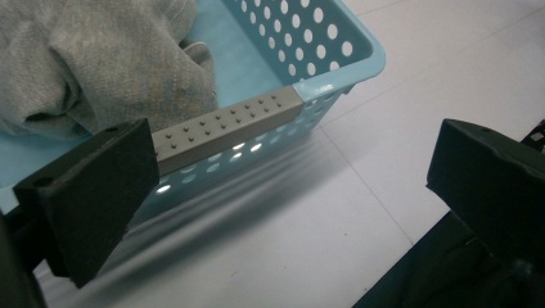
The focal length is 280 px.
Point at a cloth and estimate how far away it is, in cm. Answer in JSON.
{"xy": [97, 58], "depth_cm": 12.2}
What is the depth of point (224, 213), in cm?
16.7
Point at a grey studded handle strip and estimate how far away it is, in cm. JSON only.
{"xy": [225, 126], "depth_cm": 10.1}
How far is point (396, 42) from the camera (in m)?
0.288
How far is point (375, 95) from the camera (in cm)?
24.4
